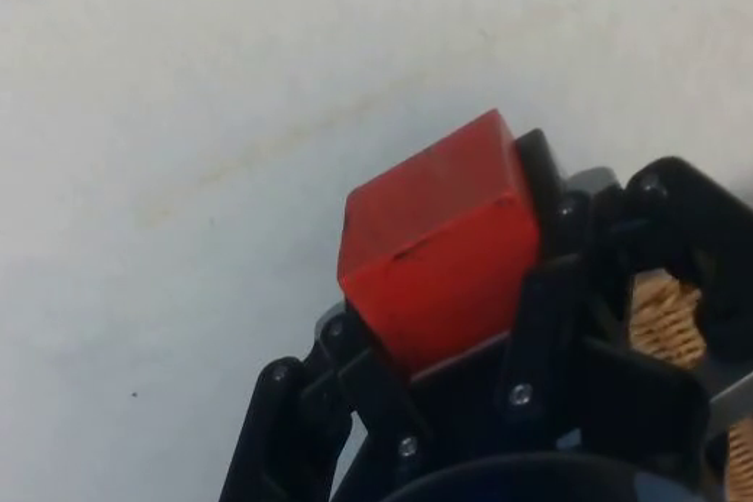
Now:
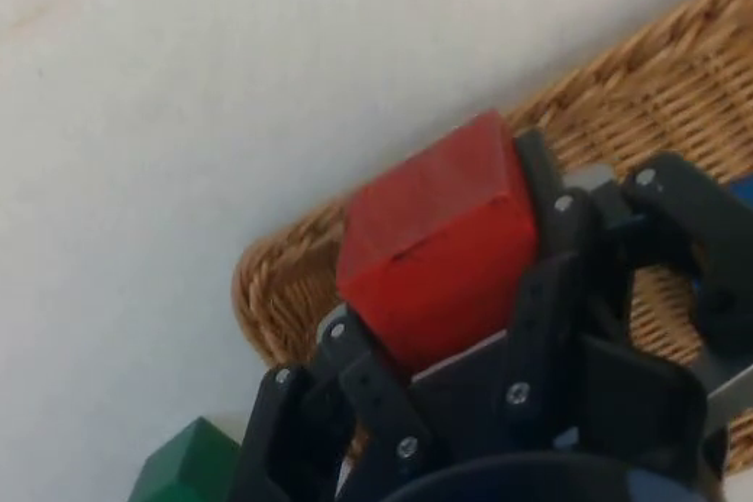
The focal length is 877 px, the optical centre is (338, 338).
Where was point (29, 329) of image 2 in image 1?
[173, 431]
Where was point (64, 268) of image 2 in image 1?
[211, 381]
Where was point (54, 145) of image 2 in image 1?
[215, 281]
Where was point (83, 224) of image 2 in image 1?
[232, 346]
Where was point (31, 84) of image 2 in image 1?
[201, 232]
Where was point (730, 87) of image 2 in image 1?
out of view
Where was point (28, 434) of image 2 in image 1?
out of view
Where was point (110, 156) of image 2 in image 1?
[263, 292]
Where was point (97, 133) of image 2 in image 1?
[254, 273]
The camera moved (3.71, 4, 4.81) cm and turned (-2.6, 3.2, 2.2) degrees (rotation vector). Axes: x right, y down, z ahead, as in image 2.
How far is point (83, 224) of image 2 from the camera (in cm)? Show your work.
In image 1: (232, 346)
Lens distortion: small
With the camera's turn undone = (232, 346) rotated by (2.6, -3.2, -2.2) degrees = (181, 311)
Shift in x = 181 - 83 = 98 px
Pixels from centre = 181 - 338 = -157 px
Depth = (focal length * move right - pixels from centre * move ahead) / shift = (877 * 3.71 - (-157) * 4.81) / 98 = (3253.67 - (-755.17)) / 98 = 4008.84 / 98 = 40.9 cm
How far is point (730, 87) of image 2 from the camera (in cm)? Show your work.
In image 1: out of view, so can't triangulate
Estimated depth: about 33.3 cm
